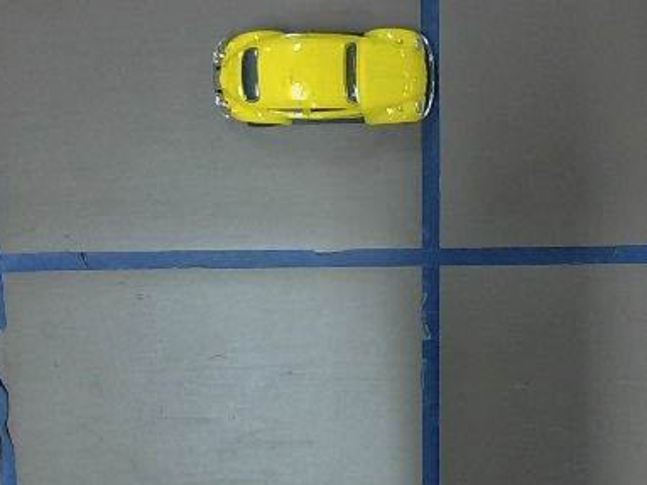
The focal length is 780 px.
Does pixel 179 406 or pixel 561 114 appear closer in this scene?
pixel 561 114

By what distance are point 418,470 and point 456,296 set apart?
0.340 ft

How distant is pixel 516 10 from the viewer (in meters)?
0.41

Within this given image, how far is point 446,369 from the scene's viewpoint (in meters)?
0.43

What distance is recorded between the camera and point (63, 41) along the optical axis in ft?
1.42

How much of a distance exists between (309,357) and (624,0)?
0.839 ft

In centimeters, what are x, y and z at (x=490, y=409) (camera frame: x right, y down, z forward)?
(9.4, 9.5, 43.4)

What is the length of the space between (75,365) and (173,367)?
5.5 cm

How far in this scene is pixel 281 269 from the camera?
1.431 feet

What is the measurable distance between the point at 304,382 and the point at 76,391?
12.8cm

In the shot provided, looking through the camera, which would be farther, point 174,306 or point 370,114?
point 174,306

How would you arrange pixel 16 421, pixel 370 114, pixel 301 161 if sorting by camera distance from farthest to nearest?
pixel 16 421 → pixel 301 161 → pixel 370 114

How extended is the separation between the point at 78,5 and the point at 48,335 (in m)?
0.18

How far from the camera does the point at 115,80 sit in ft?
1.42

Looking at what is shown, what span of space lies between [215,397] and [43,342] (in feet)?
0.33

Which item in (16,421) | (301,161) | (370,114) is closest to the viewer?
(370,114)

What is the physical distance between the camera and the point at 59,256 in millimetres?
447

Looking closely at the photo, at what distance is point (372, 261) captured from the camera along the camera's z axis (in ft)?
1.41

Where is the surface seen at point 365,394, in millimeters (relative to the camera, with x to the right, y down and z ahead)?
(24, 86, 440)

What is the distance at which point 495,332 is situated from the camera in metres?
0.43

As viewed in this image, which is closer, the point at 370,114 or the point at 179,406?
the point at 370,114

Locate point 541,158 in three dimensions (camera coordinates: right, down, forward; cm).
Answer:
(11.7, -4.6, 41.4)

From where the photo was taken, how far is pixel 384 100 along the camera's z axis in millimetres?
394
